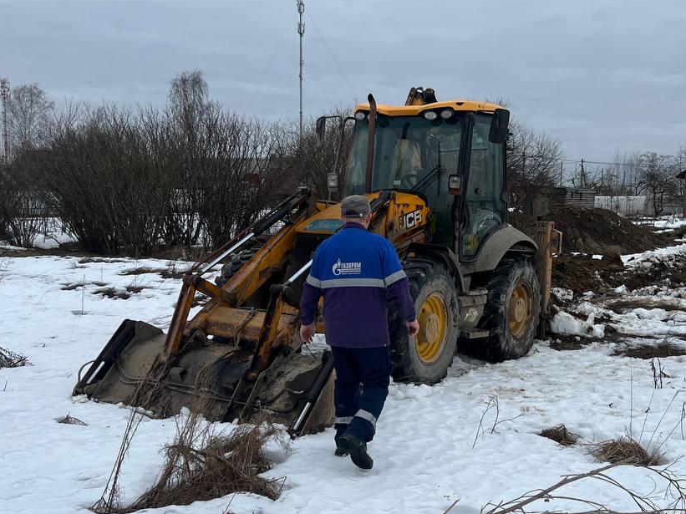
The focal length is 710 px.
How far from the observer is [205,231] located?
17.9 metres

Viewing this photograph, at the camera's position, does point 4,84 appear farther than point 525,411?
Yes

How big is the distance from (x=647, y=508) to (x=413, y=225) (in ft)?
11.3

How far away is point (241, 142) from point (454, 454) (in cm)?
1375

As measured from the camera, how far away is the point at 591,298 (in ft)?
38.2

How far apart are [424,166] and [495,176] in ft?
3.36

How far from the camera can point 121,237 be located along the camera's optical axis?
17526mm

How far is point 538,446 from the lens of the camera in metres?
4.87

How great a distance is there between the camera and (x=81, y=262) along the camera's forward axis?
14588 mm

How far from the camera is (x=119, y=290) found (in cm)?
1115

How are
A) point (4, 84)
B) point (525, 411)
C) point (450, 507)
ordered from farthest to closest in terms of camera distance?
point (4, 84) > point (525, 411) > point (450, 507)

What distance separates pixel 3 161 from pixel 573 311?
51.8 feet

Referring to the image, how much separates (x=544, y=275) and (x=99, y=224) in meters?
12.2

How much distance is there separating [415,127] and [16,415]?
433 centimetres

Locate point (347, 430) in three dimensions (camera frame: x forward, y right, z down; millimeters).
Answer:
(4390, 27, 1079)

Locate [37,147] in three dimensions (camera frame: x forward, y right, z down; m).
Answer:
(20.13, -8.19, -2.93)

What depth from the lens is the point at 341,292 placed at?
4.54 metres

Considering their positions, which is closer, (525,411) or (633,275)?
(525,411)

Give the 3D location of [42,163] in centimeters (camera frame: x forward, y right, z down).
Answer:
(1833, -735, -228)

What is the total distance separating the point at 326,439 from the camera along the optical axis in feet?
15.9

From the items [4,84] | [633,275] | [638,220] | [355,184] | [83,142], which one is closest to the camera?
[355,184]

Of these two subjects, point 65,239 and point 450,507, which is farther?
point 65,239

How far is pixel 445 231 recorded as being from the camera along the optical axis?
7.00 meters
